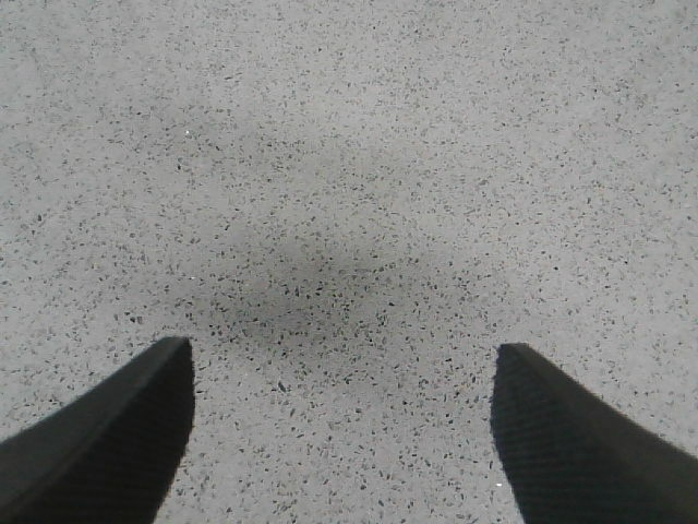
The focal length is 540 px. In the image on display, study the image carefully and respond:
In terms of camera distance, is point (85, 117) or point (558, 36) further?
point (558, 36)

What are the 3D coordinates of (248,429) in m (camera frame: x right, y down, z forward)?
(-0.048, 0.088, 0.264)

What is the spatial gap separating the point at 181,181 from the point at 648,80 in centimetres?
30.8

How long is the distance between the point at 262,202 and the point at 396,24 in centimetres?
16.1

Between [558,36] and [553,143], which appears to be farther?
[558,36]

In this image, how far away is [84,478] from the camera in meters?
0.071

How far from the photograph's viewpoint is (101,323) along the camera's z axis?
281 mm

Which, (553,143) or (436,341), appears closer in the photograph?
(436,341)

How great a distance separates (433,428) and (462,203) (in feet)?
0.421

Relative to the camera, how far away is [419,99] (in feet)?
1.130

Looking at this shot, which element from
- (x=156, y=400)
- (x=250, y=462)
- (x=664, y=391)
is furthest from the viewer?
(x=664, y=391)

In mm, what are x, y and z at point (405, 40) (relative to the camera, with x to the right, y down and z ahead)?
(40, -140, 363)

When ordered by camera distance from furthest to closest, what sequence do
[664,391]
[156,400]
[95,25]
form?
1. [95,25]
2. [664,391]
3. [156,400]

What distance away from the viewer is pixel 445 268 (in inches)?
11.83

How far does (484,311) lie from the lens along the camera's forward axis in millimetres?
291

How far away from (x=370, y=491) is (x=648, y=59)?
32.8 centimetres

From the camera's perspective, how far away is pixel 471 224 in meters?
0.312

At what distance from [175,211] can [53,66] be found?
13.3 cm

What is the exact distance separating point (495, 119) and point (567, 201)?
2.68 inches

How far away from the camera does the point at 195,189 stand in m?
0.313

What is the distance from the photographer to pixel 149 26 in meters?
0.358

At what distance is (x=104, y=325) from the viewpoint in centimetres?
28.1

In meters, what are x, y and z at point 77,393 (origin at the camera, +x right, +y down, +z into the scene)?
(-0.132, 0.071, 0.267)
